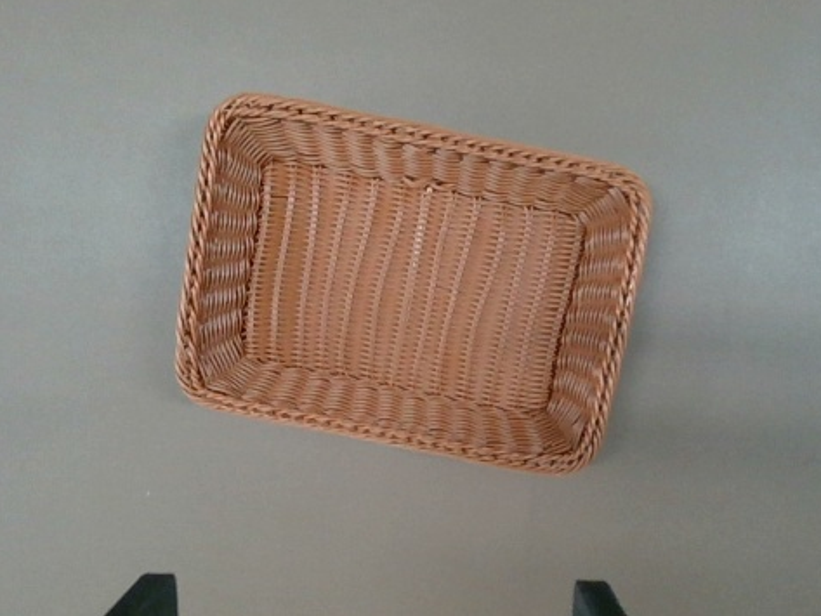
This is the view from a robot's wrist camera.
breadth of the brown basket seen at 410,285: 24.6cm
the brown basket seen at 410,285 len: 34.6cm
